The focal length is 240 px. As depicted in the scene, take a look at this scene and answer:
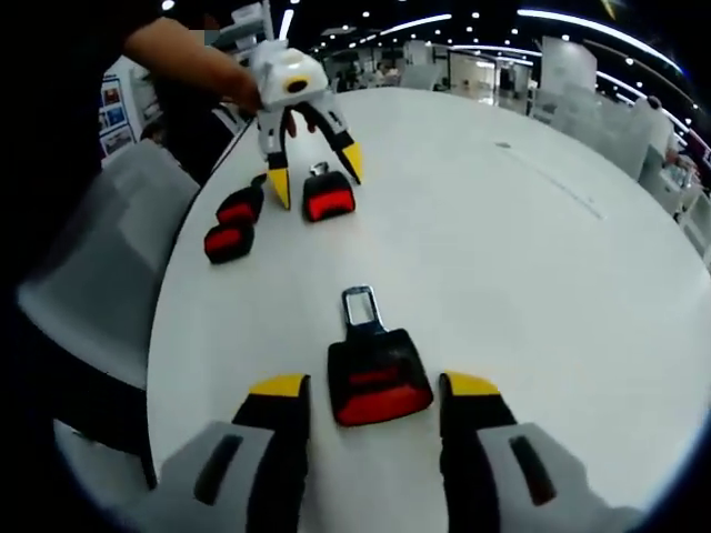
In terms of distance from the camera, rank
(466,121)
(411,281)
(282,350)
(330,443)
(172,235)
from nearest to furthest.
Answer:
1. (330,443)
2. (282,350)
3. (411,281)
4. (172,235)
5. (466,121)

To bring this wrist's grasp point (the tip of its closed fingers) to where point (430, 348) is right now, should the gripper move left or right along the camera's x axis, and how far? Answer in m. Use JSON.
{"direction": "right", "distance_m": 0.038}

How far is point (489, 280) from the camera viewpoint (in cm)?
16.4

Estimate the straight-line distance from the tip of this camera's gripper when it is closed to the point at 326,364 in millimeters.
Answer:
30

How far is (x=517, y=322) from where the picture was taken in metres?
0.14

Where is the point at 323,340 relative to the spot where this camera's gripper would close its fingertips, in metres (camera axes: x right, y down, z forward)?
(-0.030, -0.017, 0.023)

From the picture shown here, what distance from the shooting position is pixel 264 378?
133mm

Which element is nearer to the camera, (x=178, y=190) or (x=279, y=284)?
(x=279, y=284)

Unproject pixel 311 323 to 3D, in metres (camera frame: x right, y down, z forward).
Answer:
(-0.036, 0.036, 0.158)

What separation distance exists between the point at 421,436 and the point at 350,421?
43 millimetres

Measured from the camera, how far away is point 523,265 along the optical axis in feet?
0.55

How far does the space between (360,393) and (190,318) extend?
0.576 feet

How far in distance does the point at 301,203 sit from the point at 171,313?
0.20 meters

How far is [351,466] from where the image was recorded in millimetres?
94

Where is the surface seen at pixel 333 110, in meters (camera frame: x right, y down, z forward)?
(-0.036, -0.196, 0.234)

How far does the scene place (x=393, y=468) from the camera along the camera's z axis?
92 mm

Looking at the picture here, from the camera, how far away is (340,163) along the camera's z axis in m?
0.34

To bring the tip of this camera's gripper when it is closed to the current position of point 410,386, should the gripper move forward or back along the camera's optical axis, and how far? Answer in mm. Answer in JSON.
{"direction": "back", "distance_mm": 28}

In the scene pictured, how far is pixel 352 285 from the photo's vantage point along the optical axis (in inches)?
6.94

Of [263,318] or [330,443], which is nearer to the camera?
[330,443]

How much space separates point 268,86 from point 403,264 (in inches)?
8.83

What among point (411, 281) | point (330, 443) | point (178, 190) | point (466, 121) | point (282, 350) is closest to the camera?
point (330, 443)

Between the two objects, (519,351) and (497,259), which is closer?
(519,351)

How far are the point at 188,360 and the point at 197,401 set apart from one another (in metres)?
0.04

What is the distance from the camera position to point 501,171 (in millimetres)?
285

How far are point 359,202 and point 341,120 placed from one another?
0.359 feet

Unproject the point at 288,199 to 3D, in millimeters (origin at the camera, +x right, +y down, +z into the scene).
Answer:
(-87, -84, 253)
